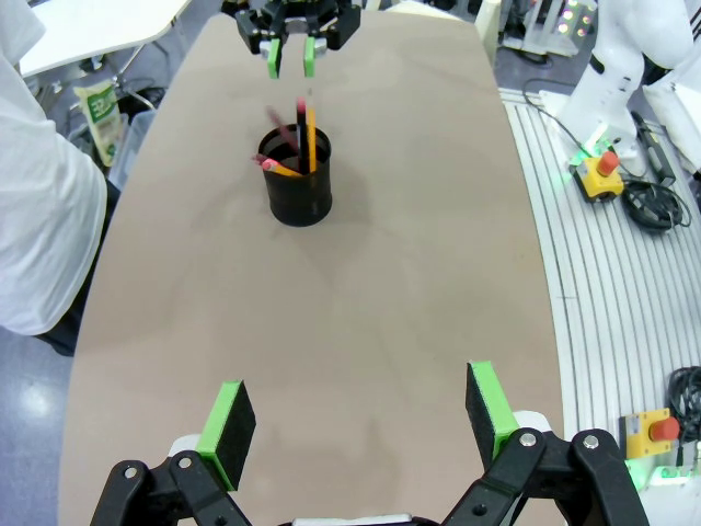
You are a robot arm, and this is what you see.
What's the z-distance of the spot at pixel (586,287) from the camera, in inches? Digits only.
24.5

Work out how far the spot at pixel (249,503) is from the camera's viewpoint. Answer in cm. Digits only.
35.6

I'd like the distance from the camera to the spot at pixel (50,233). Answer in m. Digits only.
0.485

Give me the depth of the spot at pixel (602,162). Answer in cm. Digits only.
64.1

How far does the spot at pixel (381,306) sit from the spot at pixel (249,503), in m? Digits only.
0.266

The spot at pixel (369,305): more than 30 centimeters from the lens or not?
Yep

